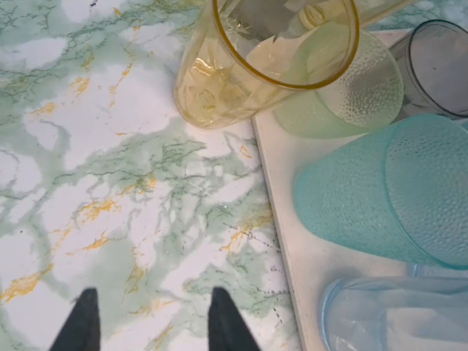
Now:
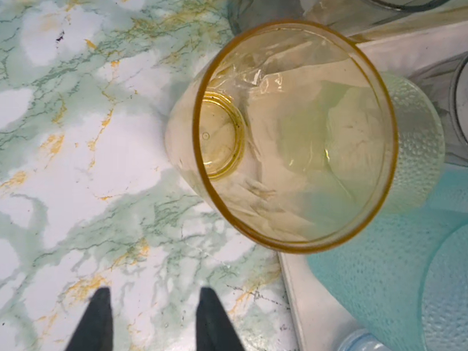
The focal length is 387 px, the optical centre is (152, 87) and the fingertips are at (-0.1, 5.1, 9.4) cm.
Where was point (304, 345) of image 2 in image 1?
[294, 287]
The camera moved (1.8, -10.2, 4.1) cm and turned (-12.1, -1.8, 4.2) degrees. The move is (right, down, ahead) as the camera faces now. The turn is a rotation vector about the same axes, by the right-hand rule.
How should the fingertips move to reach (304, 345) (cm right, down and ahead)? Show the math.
Match in image 1: (294, 287)
Lens distortion: small
Without the rotation = (294, 287) rotated by (12.1, 1.8, -4.2) degrees = (307, 184)
Disparity in y = 184 - 345 = -161 px
Pixels from centre = 184 - 87 = 97 px
Depth = (focal length * move down - pixels from centre * move ahead) / disparity = (387 * (-10.2) - 97 * 4.1) / (-161) = (-3947.4 - 397.7) / (-161) = -4345.1 / (-161) = 27.0 cm
Right of the camera ≈ 10.6 cm
Down from the camera ≈ 17.0 cm
Offset = (right, down, depth) - fingertips = (10.6, 17.0, 27.0) - (-0.1, 5.1, 9.4) = (10.7, 11.9, 17.6) cm
Between the fingers? no
